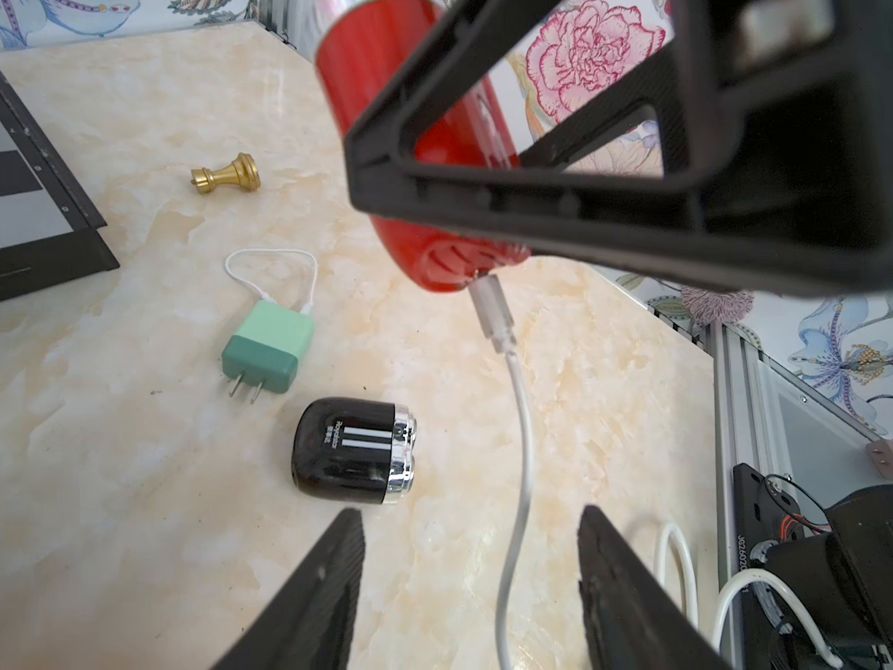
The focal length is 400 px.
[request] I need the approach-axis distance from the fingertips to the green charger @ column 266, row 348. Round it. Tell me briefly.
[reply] Around 15 cm to go.
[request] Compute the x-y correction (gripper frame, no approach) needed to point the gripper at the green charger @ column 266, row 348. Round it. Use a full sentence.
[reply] Move the gripper 13 cm to the left and 5 cm down.
